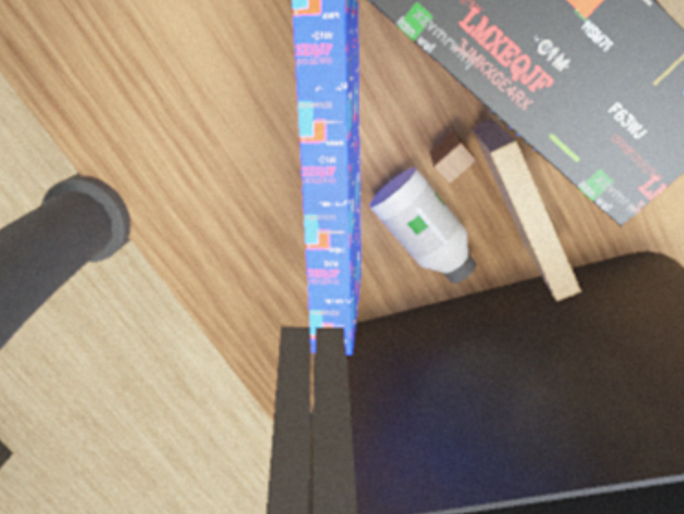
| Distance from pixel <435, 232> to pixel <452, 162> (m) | 0.06 |
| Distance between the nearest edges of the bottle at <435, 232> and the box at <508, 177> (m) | 0.04 |
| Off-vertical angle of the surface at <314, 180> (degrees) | 90 |
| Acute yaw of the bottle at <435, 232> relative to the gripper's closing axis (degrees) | 48 |
